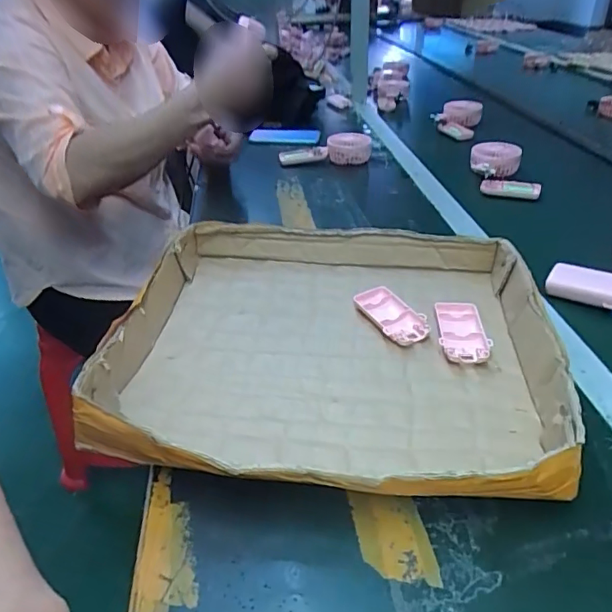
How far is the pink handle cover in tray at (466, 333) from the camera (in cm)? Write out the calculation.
Edges: (464, 302), (464, 364)
Actual span ≈ 6.4 cm
Span in the image = 364 - 302 = 62 px
Focal length ≈ 520 px
Distance = focal length * actual span / span in the image = 520 * 6.4 / 62 = 53.7 cm
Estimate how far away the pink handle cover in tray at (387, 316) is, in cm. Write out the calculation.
Edges: (358, 293), (423, 340)
Actual span ≈ 8.8 cm
Span in the image = sqrt((423 - 358)^2 + (340 - 293)^2) = 80 px
Distance = focal length * actual span / span in the image = 520 * 8.8 / 80 = 57.2 cm
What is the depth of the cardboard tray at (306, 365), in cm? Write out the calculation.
Edges: (71, 390), (585, 438)
Actual span ≈ 51.9 cm
Span in the image = sqrt((585 - 71)^2 + (438 - 390)^2) = 516 px
Distance = focal length * actual span / span in the image = 520 * 51.9 / 516 = 52.3 cm
